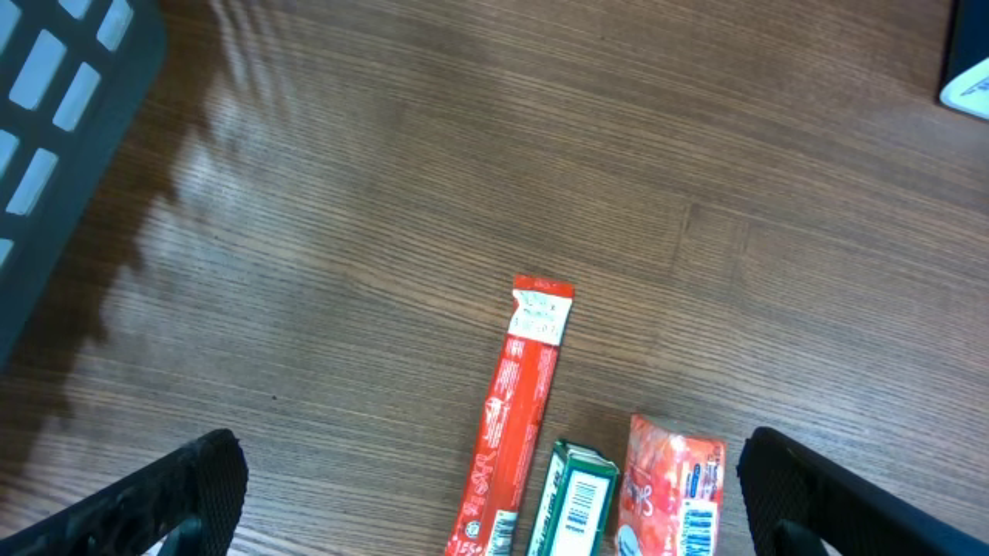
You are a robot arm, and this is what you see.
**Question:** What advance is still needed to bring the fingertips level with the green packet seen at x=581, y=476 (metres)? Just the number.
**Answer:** 0.092

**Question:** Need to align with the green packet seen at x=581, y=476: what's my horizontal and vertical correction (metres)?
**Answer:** right: 0.039, down: 0.105

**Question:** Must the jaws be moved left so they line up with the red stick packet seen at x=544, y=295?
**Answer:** No.

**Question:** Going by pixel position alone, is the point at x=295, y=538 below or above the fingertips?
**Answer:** Below.

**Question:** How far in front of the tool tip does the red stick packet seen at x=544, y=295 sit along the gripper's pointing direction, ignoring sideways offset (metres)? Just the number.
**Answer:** 0.153

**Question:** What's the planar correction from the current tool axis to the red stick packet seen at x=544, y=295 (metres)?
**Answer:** right: 0.025, down: 0.047

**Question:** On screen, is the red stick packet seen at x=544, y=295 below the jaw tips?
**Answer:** No.

